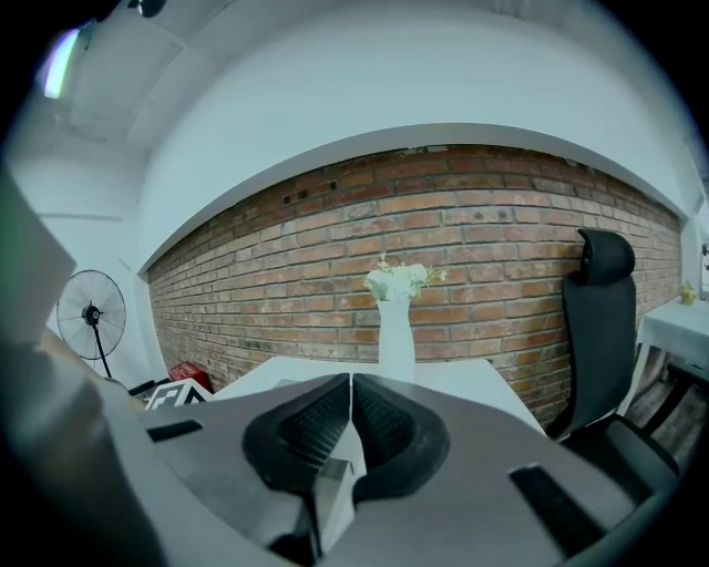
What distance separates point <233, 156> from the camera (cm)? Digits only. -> 45.8
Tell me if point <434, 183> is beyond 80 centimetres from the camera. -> no
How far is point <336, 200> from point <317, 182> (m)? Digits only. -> 0.110
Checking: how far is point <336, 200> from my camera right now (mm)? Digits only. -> 517
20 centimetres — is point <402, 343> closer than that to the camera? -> no
